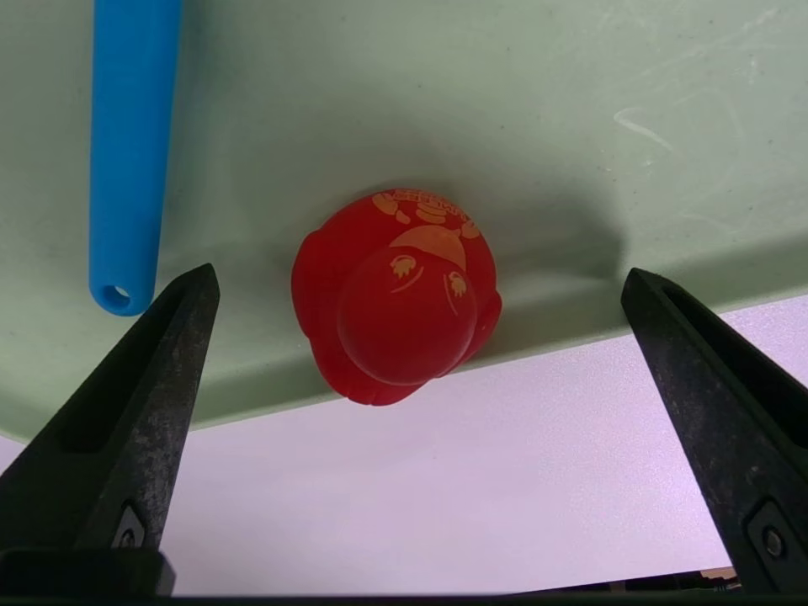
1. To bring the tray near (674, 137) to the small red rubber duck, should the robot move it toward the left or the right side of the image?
Left
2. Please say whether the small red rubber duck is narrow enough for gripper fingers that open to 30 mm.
Nope
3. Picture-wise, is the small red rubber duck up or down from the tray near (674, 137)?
Down
